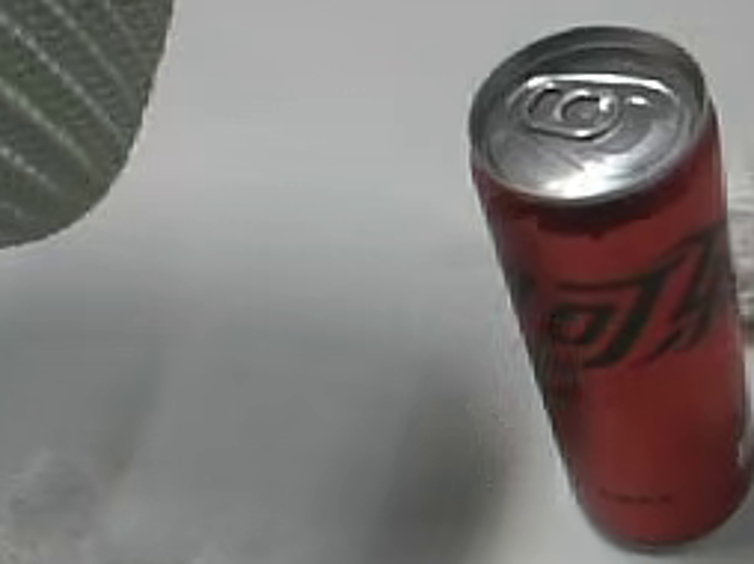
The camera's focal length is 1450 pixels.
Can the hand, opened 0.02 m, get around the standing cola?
no
